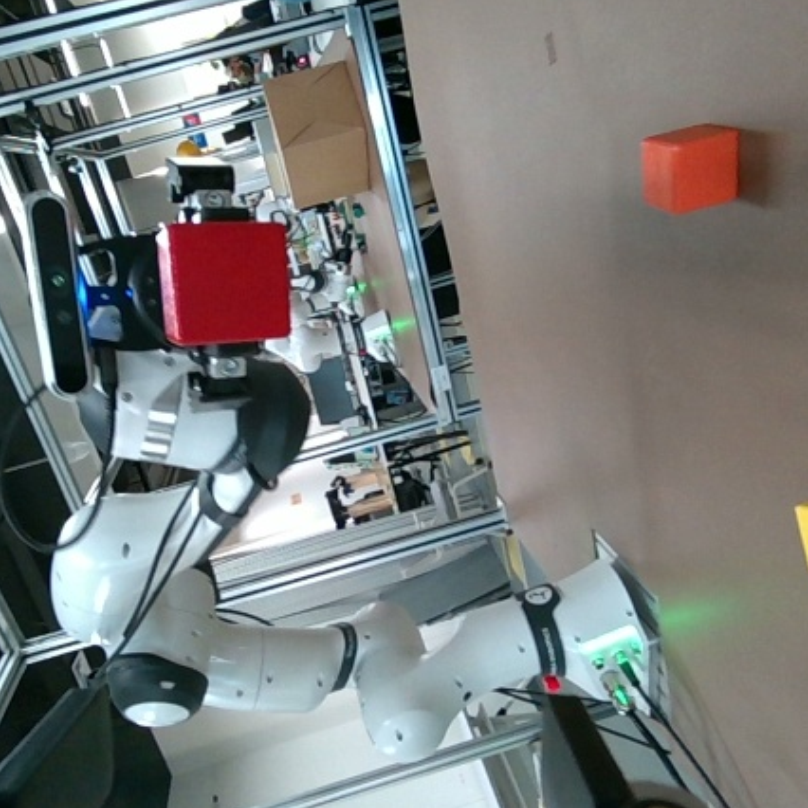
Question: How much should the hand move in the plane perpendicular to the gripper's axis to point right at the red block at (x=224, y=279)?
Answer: 6.8 cm left / 11.8 cm up

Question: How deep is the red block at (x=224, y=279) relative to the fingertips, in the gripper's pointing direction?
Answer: 23.5 cm

